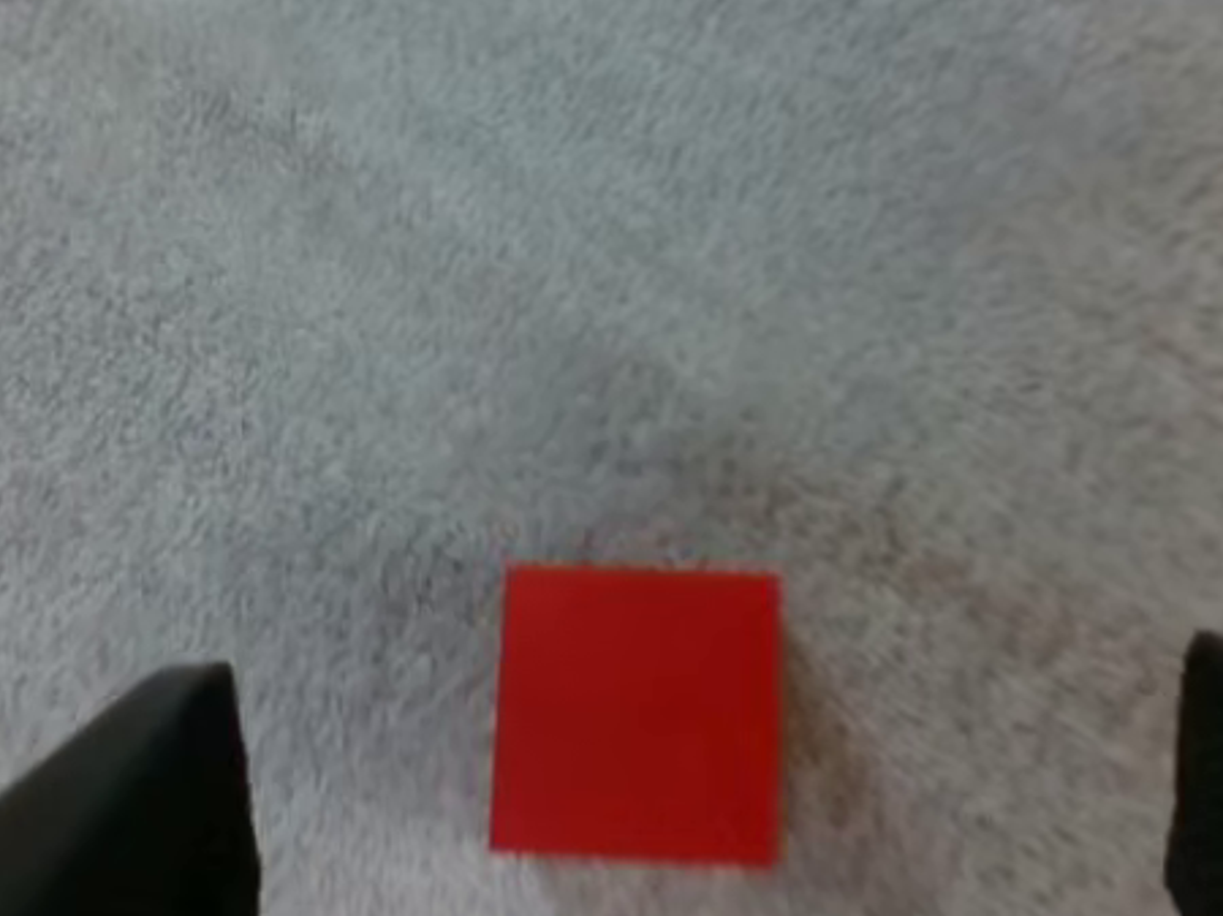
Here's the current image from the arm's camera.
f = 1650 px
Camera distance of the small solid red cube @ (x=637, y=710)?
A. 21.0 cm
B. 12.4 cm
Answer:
A
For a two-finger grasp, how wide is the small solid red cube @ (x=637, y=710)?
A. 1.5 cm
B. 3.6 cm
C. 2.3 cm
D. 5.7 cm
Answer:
B
